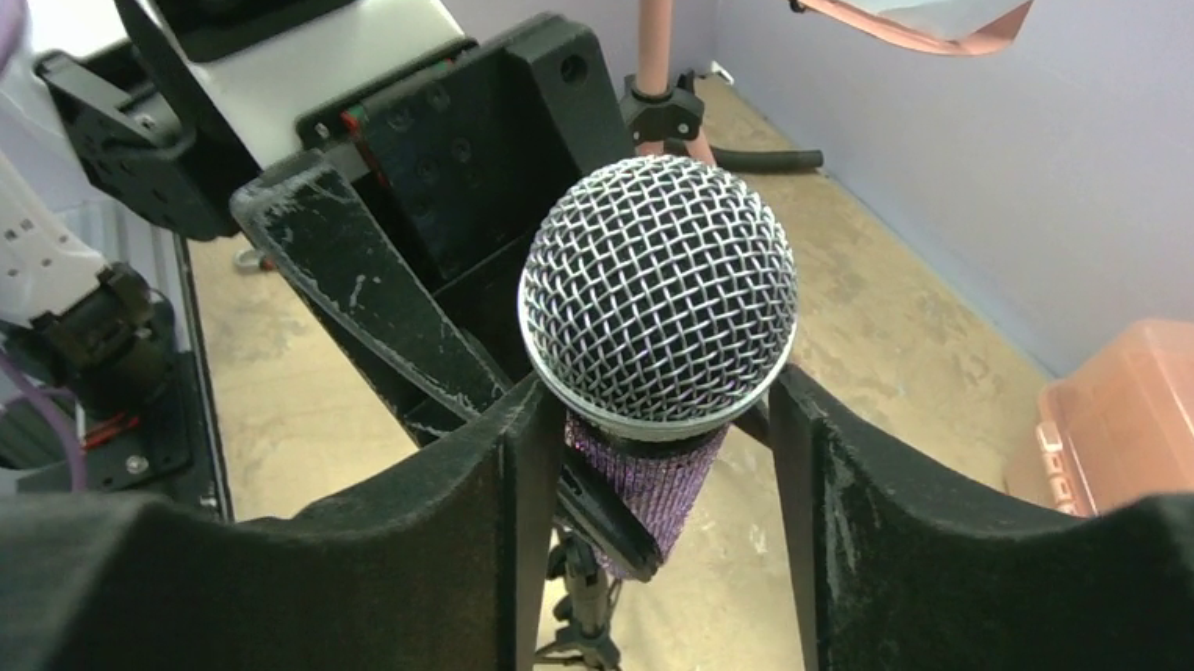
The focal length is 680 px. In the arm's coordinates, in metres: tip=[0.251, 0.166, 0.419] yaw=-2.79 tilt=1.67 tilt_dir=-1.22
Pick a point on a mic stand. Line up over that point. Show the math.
Mic stand: pixel (587, 607)
Where the gripper would land: (669, 375)
Gap right in the image: about -0.026 m
Gap up in the image: about 0.046 m (measured in the arm's xy plane; from this camera angle, the point appears below the landing spot)
Image right, in the arm's axes = (cos(yaw), sin(yaw)) = (cos(-2.79), sin(-2.79)) = (-0.939, -0.344)
Image up, in the arm's axes = (-sin(yaw), cos(yaw)) = (0.344, -0.939)
Move = gap right * image right + gap up * image up = -0.026 * (-0.939, -0.344) + 0.046 * (0.344, -0.939) = (0.040, -0.034) m
Target = tip + move = (0.251, 0.166) + (0.040, -0.034) = (0.291, 0.132) m
Length of the move = sqrt(0.040^2 + (-0.034)^2) = 0.052 m
Lined up already (within 0.02 m)? 0.052 >= 0.02, so no
